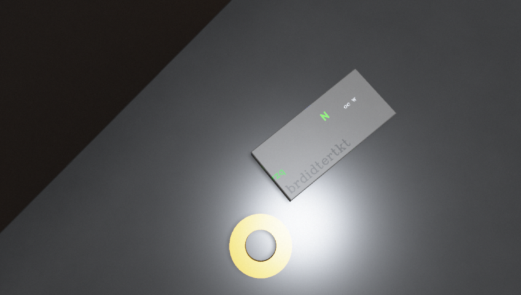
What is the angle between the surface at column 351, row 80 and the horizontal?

0 degrees

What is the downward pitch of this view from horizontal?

79 degrees

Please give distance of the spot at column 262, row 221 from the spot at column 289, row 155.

7.4 centimetres

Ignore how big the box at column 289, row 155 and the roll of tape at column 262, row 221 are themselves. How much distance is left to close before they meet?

2.3 centimetres

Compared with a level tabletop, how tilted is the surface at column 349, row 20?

0 degrees

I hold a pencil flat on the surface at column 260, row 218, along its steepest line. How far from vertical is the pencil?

90 degrees

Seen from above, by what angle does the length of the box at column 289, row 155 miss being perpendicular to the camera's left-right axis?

53 degrees

